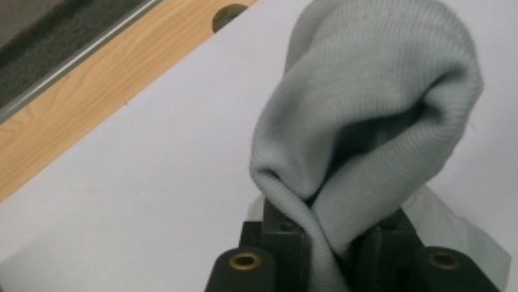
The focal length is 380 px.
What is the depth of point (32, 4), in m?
1.231
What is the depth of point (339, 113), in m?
0.075
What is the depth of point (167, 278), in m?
0.332
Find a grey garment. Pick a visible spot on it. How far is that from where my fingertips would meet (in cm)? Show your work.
Where the fingertips would meet: pixel (313, 205), depth: about 11.4 cm
Grey garment: pixel (359, 131), depth: about 8.1 cm
Ahead = object depth - fingertip depth = 8.1 - 11.4 = -3.3 cm
Right of the fingertips: about 0.7 cm
Down from the fingertips: about -1.8 cm
Distance = sqrt(ahead^2 + right^2 + down^2) = sqrt((-3.3)^2 + 0.7^2 + (-1.8)^2) = 3.8 cm
